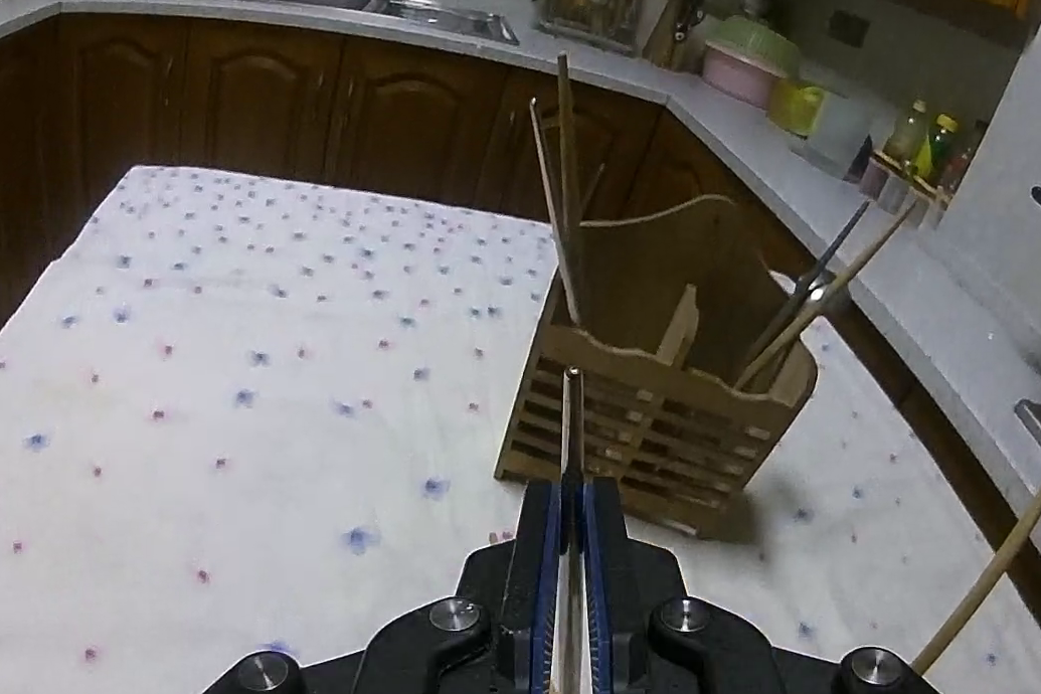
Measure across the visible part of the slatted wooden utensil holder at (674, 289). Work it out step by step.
True size ~ 18.7 cm
Opposite edges: (631, 510), (720, 197)
Apparent size = sqrt((720 - 631)**2 + (510 - 197)**2) = 325 px
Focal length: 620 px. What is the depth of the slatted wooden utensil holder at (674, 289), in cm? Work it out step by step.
Distance from the camera = focal length * true size / apparent size = 620 * 18.7 / 325 = 35.7 cm
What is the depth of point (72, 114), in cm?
100.0
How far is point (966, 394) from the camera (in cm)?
54.1
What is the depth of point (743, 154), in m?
1.030
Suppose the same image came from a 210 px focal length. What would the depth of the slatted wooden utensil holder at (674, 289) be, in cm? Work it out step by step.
Distance from the camera = focal length * true size / apparent size = 210 * 18.7 / 325 = 12.1 cm
